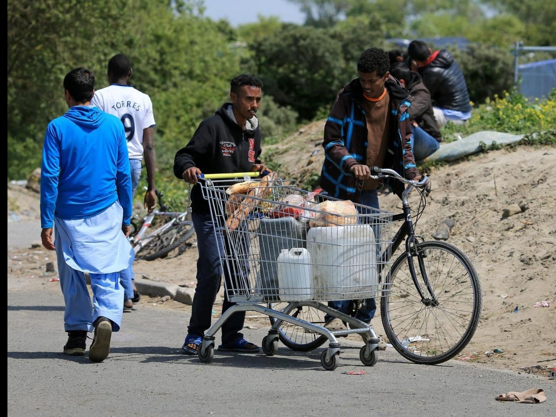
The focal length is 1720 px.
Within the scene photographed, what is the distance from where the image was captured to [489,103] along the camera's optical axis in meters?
31.6

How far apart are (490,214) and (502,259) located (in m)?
1.90

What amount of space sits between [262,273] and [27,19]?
3414cm

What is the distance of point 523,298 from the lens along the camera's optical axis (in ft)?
51.6

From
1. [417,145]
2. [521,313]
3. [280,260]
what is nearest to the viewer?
[280,260]

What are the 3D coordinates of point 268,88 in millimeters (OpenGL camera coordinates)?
(-285, 3575, -51507)

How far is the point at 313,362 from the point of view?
12.5 m

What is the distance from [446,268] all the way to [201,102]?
49.7 meters

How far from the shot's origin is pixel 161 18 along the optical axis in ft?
217

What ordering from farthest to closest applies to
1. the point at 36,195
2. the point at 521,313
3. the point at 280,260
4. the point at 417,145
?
1. the point at 36,195
2. the point at 417,145
3. the point at 521,313
4. the point at 280,260

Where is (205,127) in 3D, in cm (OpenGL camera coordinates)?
(-53, 59, -1262)

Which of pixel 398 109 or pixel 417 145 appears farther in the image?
pixel 417 145

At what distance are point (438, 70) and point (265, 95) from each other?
26.3 meters

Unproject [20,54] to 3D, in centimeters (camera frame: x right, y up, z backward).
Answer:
(-695, 416, -4658)

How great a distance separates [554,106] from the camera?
2474 centimetres

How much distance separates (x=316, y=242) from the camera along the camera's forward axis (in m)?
11.3

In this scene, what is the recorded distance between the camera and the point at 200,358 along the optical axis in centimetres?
1233

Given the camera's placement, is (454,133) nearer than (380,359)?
No

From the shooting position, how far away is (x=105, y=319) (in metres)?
12.2

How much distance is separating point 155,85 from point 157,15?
10.2 feet

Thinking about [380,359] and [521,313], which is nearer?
[380,359]

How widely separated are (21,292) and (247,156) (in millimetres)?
8059

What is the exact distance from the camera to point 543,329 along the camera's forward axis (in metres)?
14.1
